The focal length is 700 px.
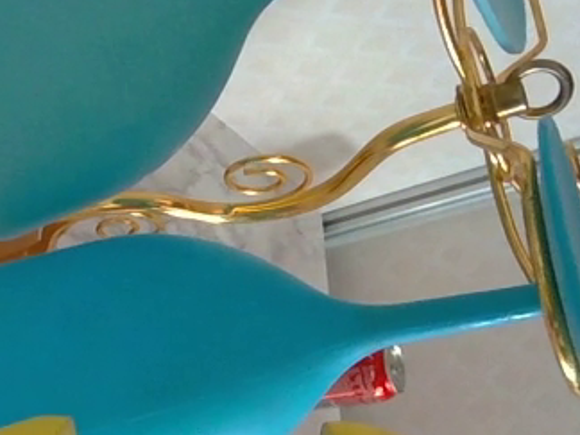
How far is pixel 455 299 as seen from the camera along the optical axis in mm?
174

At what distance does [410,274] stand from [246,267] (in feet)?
2.591

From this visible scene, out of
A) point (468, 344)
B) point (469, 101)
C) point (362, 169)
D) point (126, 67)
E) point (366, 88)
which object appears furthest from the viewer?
point (468, 344)

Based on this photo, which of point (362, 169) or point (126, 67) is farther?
point (362, 169)

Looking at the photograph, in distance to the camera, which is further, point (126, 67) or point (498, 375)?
point (498, 375)

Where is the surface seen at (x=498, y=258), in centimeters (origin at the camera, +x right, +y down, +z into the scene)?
(25.5, 5.2, 90.9)

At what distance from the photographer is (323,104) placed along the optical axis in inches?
30.64

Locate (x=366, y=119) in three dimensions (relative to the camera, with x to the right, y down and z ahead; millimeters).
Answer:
(83, -110, 810)

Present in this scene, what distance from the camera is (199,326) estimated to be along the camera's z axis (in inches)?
6.85

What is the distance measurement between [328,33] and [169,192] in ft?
0.691

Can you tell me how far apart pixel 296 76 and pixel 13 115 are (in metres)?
0.570

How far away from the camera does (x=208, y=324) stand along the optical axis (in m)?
0.174

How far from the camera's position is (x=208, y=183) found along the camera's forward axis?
723 millimetres

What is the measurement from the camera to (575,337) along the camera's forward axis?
0.489 ft

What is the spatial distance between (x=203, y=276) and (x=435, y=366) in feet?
2.473

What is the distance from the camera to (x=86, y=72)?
170 millimetres

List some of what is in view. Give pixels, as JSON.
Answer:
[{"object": "gold wire stem", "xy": [376, 153]}]

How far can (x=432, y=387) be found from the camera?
881 millimetres
